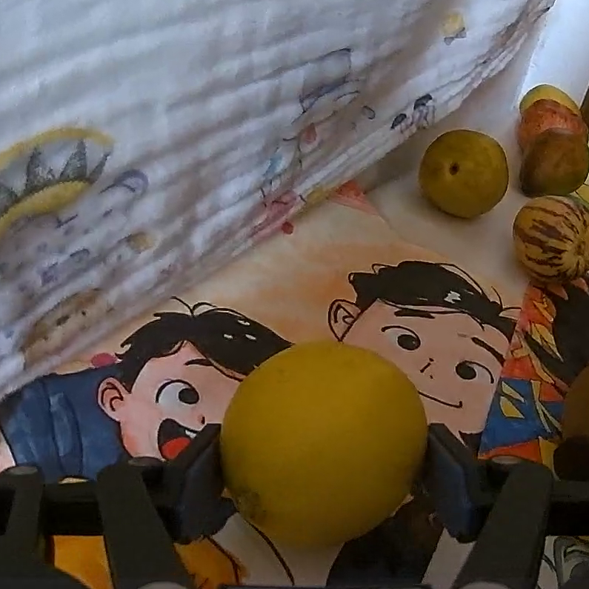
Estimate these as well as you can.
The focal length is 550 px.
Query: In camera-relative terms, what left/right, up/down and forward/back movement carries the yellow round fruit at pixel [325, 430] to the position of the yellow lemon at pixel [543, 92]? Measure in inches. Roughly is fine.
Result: right: 8 in / up: 9 in / forward: 14 in
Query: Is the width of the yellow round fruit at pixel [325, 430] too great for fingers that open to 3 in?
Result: no
